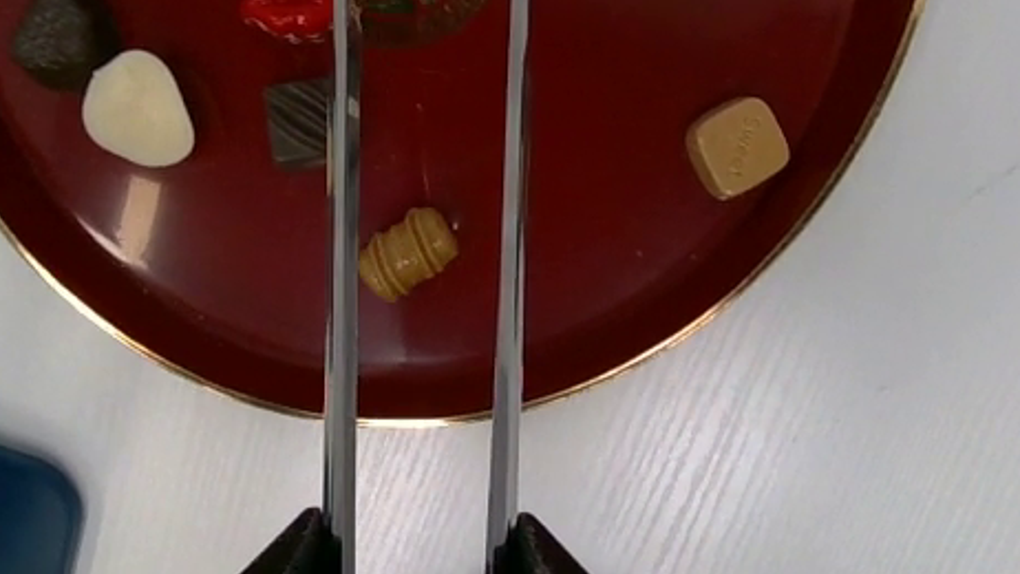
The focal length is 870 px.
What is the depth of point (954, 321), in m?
0.280
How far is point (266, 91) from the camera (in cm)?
25.8
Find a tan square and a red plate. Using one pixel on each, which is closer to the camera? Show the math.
Tan square: at (736, 144), depth ~ 25.8 cm
Red plate: at (197, 259), depth ~ 28.7 cm
Comparison: 25.8 < 28.7
Closer to the camera: tan square
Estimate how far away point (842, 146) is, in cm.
24.6
